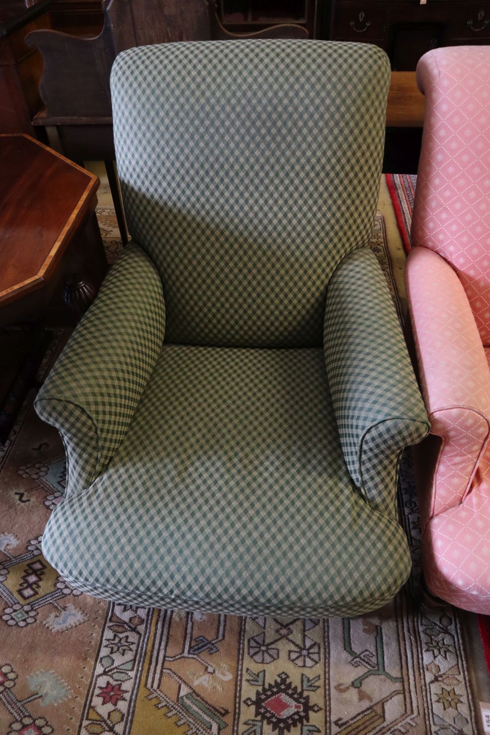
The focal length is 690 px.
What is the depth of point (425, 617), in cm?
141.3
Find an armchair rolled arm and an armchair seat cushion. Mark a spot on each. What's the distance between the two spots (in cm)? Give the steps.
Armchair rolled arm: at (369, 378), depth: about 120.4 cm
Armchair seat cushion: at (231, 498), depth: about 119.6 cm
Difference across the image: about 31.8 cm
Depth difference = 120.4 - 119.6 = 0.8 cm
Distance = sqrt(difference across the image^2 + depth difference^2) = sqrt(31.8^2 + 0.8^2) = 31.8 cm
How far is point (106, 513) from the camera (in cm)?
118.9
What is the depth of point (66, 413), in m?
1.169
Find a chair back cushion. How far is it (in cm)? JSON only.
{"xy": [250, 179], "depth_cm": 140.1}
